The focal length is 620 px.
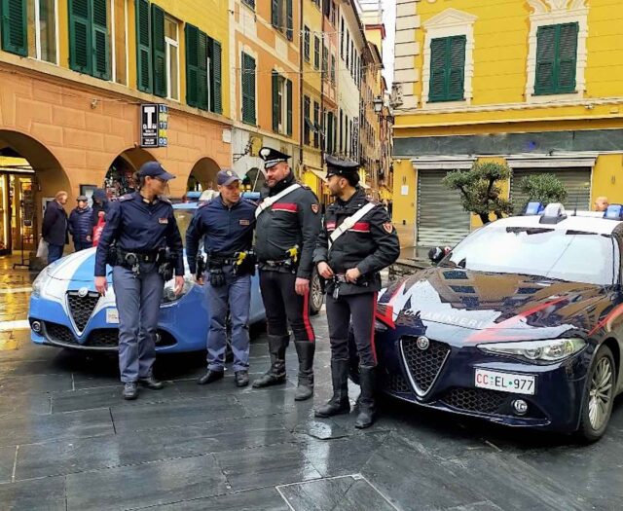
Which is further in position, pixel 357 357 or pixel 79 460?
pixel 357 357

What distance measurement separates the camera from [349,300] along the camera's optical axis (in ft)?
14.0

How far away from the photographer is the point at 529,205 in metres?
6.14

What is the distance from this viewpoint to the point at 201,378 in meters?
5.33

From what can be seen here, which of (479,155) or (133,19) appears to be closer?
(133,19)

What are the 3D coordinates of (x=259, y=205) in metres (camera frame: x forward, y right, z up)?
(5.02, -0.42, 0.40)

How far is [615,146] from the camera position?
660 inches

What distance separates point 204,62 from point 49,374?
13.5 meters

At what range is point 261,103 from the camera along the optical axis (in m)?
21.0

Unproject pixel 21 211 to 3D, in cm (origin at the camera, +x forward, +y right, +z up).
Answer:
(1539, -716, 108)

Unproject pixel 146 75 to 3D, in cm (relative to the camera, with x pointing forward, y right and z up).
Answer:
(1477, -391, 427)

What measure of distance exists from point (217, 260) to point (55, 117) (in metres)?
8.75

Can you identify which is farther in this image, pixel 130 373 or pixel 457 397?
pixel 130 373

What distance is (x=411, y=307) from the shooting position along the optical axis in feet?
14.2

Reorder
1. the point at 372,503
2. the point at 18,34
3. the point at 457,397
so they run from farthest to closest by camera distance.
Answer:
the point at 18,34 > the point at 457,397 > the point at 372,503

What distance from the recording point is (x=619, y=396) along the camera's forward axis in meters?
4.96

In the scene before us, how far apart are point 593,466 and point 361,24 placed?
39753 mm

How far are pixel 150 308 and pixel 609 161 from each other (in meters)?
15.5

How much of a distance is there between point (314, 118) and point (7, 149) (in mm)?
15736

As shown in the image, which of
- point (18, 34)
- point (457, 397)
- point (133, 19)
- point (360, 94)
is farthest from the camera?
point (360, 94)

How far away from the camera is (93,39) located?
1307 centimetres

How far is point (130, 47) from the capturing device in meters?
14.3

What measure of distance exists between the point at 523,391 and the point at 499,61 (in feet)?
52.9
